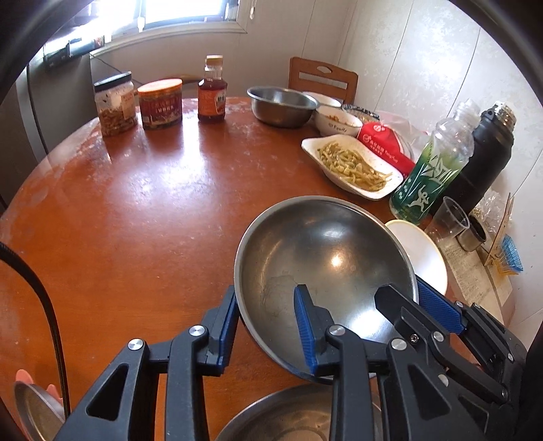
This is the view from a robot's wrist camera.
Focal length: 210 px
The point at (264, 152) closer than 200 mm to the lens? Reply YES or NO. NO.
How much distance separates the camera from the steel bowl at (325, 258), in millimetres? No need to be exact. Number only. 149
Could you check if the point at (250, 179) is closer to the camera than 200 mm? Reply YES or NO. NO.
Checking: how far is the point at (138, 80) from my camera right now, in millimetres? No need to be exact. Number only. 751
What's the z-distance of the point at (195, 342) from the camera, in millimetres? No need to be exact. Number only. 70
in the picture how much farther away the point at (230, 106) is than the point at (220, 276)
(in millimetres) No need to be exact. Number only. 266
